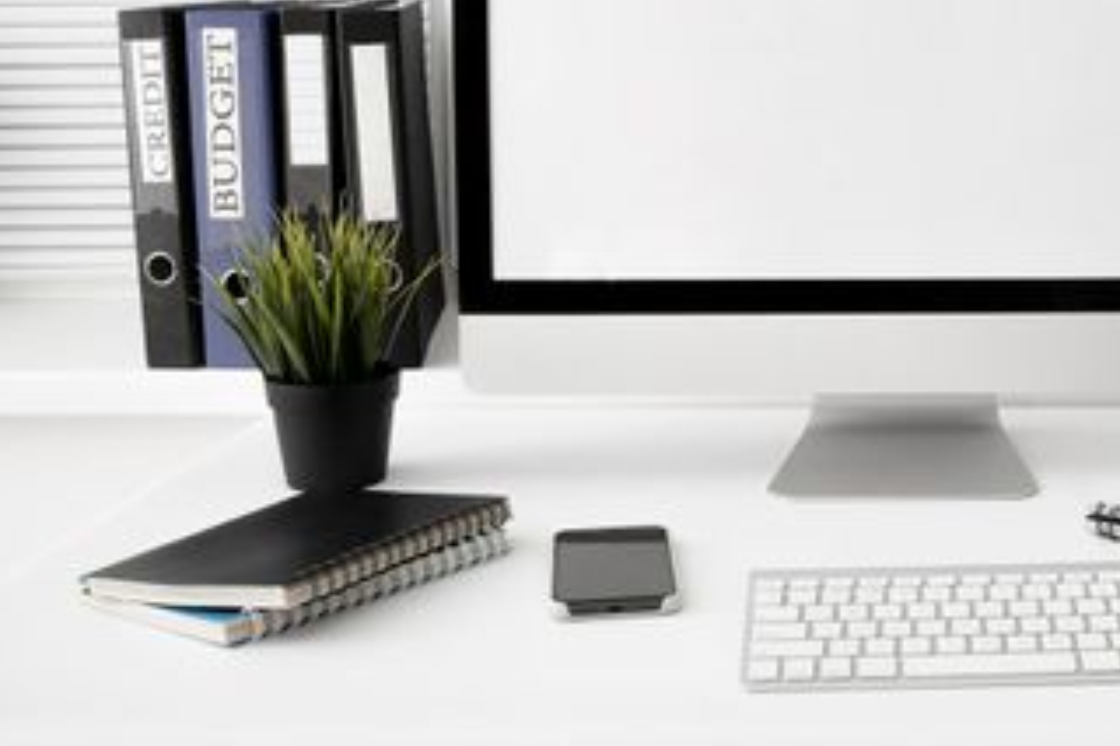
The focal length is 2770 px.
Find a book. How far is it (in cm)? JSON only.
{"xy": [299, 548], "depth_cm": 166.7}
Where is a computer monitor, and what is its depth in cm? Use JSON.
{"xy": [887, 96], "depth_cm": 187.1}
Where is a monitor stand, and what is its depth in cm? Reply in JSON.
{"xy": [904, 450], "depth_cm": 193.3}
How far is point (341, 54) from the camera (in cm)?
212.9
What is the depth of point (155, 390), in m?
2.139
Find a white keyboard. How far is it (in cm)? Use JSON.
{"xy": [995, 628], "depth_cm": 158.7}
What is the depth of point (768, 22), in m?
1.867
